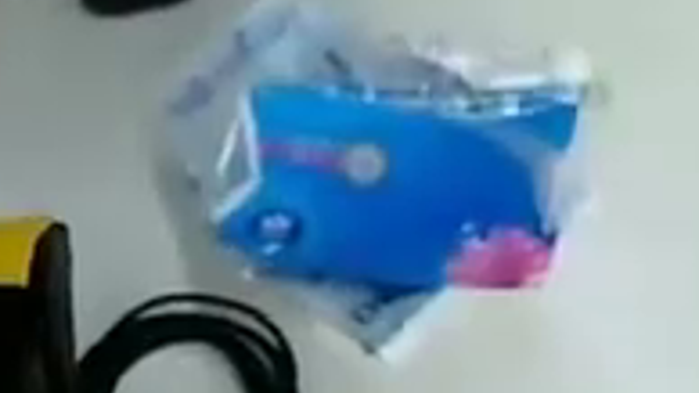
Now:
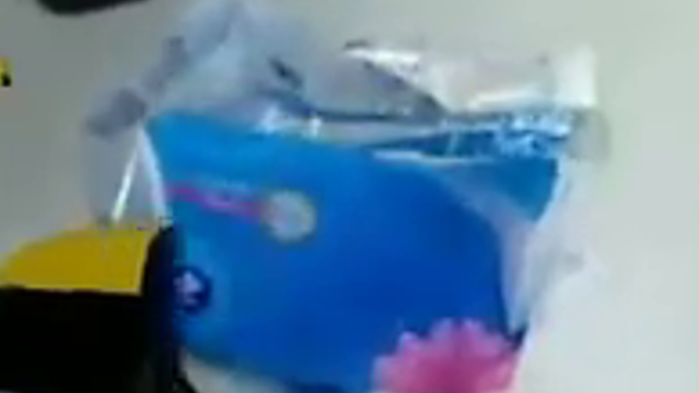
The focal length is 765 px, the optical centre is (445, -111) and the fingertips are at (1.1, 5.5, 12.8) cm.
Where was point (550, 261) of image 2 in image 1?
[573, 188]
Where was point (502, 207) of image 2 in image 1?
[533, 146]
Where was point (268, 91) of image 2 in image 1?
[324, 76]
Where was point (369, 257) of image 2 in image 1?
[430, 192]
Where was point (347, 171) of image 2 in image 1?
[408, 128]
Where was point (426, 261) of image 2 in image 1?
[475, 192]
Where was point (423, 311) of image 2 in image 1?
[478, 223]
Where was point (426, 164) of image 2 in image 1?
[470, 120]
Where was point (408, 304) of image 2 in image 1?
[464, 221]
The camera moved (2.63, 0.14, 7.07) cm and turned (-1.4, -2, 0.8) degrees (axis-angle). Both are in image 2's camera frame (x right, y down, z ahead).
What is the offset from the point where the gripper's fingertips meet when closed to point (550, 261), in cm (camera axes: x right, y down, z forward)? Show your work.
In image 1: (573, 188)
Lens distortion: too large to triangulate
Estimated depth ≈ 17.0 cm
Right of the camera ≈ 2.6 cm
Down from the camera ≈ 9.1 cm
Offset = (right, down, depth) - fingertips = (2.6, 9.1, 17.0) - (1.1, 5.5, 12.8) = (1.5, 3.6, 4.2) cm
Would the fingertips close on that exact spot? no
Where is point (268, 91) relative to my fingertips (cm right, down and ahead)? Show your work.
In image 1: (324, 76)
Lens distortion: small
With the camera's turn undone = (324, 76) rotated by (1.4, 2, -0.8) degrees = (354, 57)
Disparity in x = 354 - 268 = 86 px
Pixels from centre = 354 - 445 = -91 px
Depth = (focal length · move right - pixels from centre · move ahead) / disparity = (765 · 2.63 - (-91) · 7.07) / 86 = (2011.95 - (-643.37)) / 86 = 2655.32 / 86 = 30.9 cm
Right of the camera ≈ -7.4 cm
Down from the camera ≈ 8.5 cm
Offset = (right, down, depth) - fingertips = (-7.4, 8.5, 30.9) - (1.1, 5.5, 12.8) = (-8.5, 3.0, 18.1) cm
Would the fingertips close on that exact spot? no
